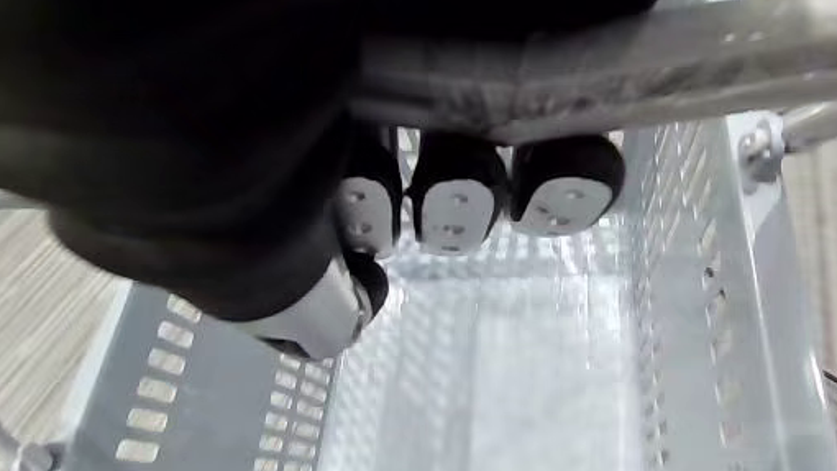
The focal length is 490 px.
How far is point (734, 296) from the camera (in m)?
0.137
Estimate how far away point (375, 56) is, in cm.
6.6
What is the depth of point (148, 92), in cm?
4.7
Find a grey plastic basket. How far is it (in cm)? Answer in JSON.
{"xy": [570, 443], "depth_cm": 30.6}
